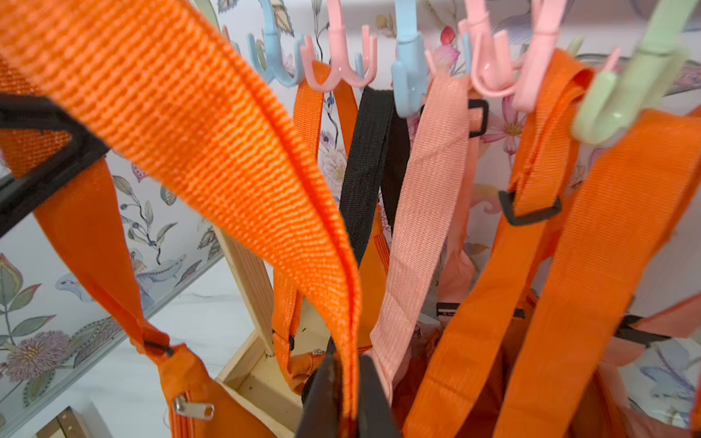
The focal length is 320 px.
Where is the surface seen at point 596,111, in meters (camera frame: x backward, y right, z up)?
(-0.146, 0.114, 0.047)

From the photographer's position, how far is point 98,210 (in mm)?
128

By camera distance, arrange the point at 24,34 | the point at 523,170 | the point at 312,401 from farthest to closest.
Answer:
the point at 523,170, the point at 312,401, the point at 24,34

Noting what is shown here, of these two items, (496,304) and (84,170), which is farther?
(496,304)

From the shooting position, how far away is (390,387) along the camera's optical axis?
27.5cm

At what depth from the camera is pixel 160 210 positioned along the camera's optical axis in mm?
681

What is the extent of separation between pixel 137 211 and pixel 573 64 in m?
0.740

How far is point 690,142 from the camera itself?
5.49 inches

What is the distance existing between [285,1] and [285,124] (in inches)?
19.26

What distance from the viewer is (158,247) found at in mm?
704

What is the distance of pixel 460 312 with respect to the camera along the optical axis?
209 mm

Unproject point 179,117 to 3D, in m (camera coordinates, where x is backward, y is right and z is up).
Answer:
(-0.061, -0.034, 0.019)

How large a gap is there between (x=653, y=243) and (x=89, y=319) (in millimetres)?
847

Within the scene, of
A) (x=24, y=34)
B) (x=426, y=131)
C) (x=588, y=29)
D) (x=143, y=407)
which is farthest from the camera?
(x=143, y=407)

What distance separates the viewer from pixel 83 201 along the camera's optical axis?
123 millimetres

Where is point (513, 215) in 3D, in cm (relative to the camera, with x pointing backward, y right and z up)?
(-17.0, 8.6, 0.3)

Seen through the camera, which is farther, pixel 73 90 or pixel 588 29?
pixel 588 29

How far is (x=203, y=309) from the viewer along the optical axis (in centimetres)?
66.4

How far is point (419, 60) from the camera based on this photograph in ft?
0.627

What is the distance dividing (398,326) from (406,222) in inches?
3.32

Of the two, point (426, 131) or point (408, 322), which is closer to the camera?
point (426, 131)

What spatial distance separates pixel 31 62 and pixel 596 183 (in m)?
0.213

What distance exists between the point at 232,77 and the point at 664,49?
18.8 centimetres
